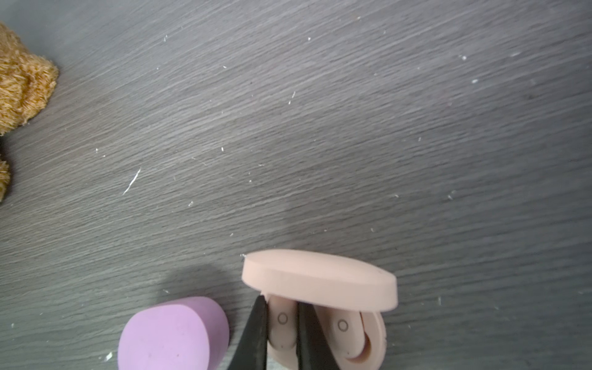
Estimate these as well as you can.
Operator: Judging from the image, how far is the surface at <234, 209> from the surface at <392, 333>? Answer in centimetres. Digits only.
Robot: 10.7
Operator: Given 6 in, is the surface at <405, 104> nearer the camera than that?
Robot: Yep
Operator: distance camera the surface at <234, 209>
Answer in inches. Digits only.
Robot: 5.4
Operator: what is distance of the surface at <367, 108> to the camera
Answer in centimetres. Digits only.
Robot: 12.4
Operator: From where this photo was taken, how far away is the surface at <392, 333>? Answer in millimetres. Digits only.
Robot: 101
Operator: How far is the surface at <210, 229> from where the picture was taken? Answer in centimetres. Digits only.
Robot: 13.9
